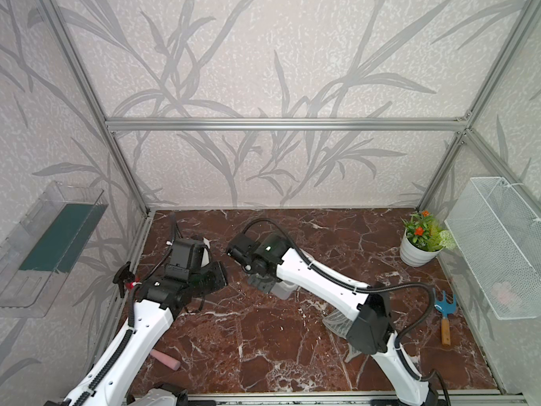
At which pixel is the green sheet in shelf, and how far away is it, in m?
(63, 246), 0.638 m
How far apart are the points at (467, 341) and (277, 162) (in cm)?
85.6
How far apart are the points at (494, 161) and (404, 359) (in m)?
0.651
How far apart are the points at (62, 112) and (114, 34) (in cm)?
25.3
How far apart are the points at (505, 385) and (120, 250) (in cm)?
132.1
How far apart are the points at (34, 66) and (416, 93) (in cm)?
104.7
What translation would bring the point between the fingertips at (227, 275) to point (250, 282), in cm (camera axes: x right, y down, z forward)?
6.6, 1.2, -2.9
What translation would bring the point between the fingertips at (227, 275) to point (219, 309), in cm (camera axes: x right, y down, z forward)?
-4.8, 13.0, 15.4
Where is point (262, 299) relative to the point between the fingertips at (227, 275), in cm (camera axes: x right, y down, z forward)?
9.1, 10.5, 17.4
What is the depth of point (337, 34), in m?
0.785
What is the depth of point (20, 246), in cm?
66.1
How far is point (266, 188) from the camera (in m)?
1.193
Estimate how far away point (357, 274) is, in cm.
103.0
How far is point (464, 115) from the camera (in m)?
0.952
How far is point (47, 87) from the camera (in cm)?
74.2
